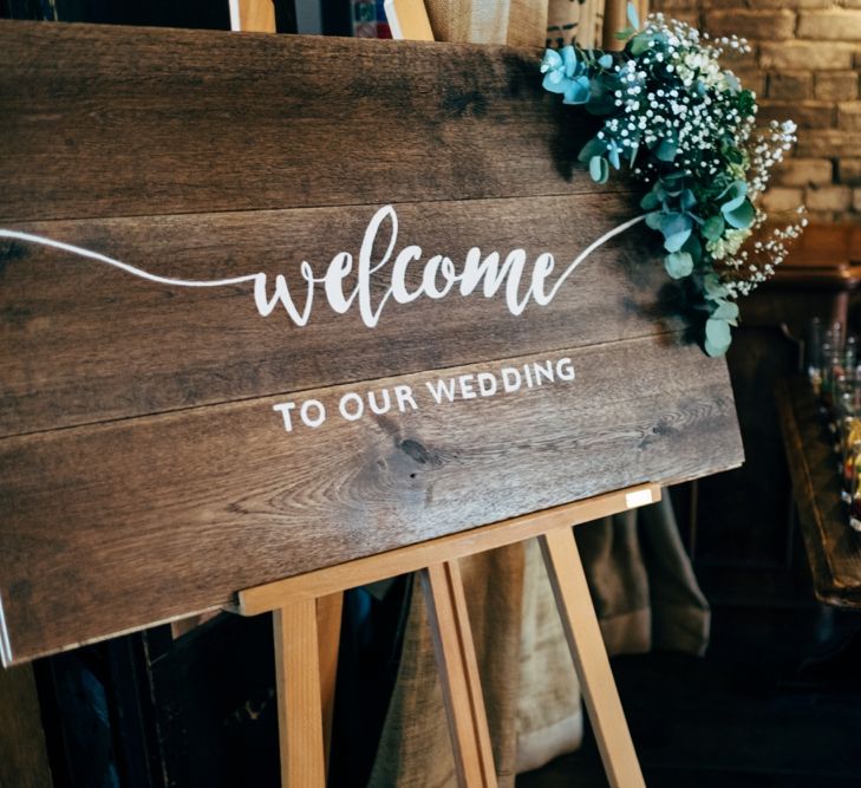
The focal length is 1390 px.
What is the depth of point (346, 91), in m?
1.51
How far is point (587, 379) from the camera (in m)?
1.67
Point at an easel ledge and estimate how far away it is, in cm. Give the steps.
Pixel: (439, 552)
Edge pixels: (227, 609), (659, 488)
Size in pixels = sqrt((659 - 227)^2 + (609 - 488)^2) = 449 px
Physical size ≈ 49.7 cm
Distance from the camera = focal length * physical size / size in pixels = 1390 * 49.7 / 449 = 153.9 cm
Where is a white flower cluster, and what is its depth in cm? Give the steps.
Pixel: (680, 98)
Edge pixels: (652, 15), (706, 175)
Size in pixels = sqrt((706 - 652)^2 + (175 - 15)^2) = 169 px
Physical size ≈ 20.4 cm
Distance from the camera = focal length * physical size / size in pixels = 1390 * 20.4 / 169 = 167.8 cm
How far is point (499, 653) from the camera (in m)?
2.09
